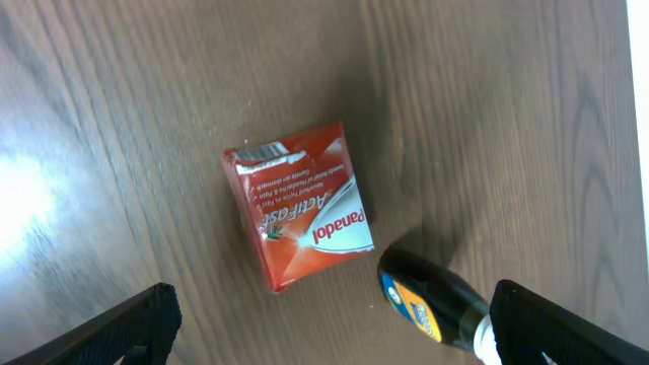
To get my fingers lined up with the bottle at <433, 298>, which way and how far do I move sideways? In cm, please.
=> 6.5 cm right
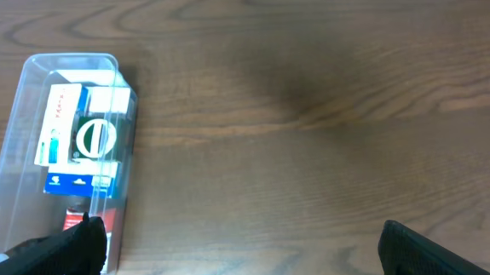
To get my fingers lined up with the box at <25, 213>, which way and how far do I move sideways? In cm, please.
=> 28.3 cm left
